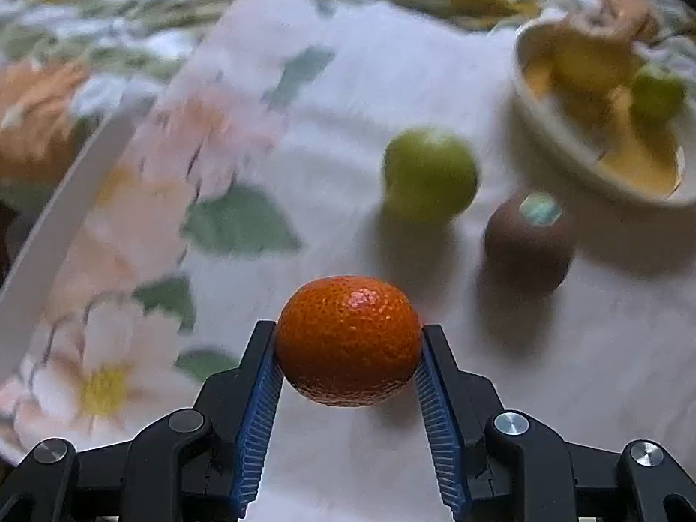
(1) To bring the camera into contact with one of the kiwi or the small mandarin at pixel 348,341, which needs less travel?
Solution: The small mandarin
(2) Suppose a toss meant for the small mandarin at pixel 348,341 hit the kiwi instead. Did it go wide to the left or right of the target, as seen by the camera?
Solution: Right
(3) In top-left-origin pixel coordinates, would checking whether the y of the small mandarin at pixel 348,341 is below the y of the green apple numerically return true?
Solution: No
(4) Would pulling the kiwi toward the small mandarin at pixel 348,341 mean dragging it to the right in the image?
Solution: No
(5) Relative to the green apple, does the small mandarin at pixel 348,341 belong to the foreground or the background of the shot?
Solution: The foreground
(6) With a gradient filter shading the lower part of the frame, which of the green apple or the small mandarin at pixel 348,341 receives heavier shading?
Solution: The small mandarin
